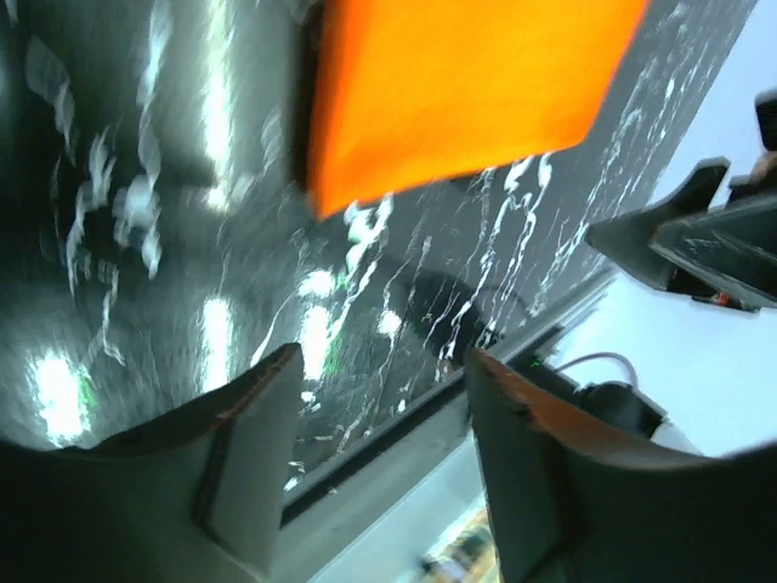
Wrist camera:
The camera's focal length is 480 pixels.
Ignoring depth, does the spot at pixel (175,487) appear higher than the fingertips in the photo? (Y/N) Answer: N
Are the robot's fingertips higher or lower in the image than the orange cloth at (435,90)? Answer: lower
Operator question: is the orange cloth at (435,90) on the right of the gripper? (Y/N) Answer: Y
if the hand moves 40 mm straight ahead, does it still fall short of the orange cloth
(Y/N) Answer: Y
